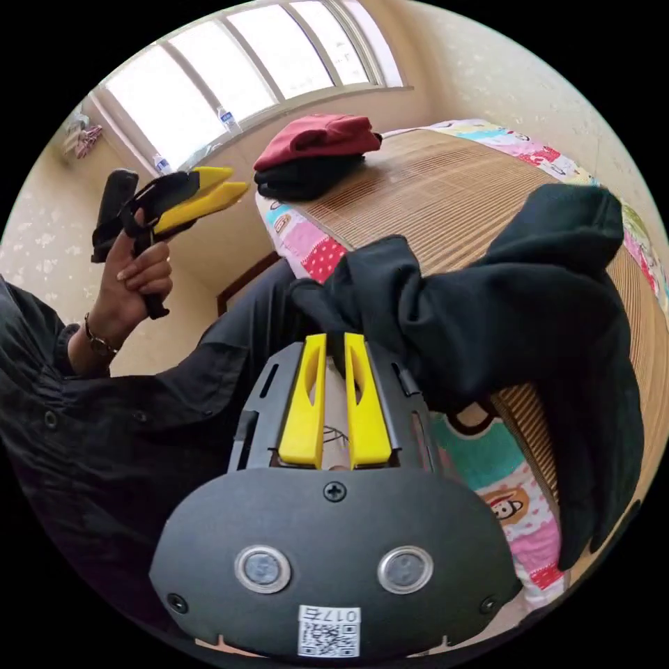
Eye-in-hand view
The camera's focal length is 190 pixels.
How much distance separates the camera from pixel (316, 175)? Answer in m.
Answer:
About 0.474 metres.
Find the depth of pixel (330, 165). Answer in m.
Answer:
About 0.463 metres.
How much distance separates the camera from pixel (306, 168)? Answer in m.
Answer:
About 0.439 metres.
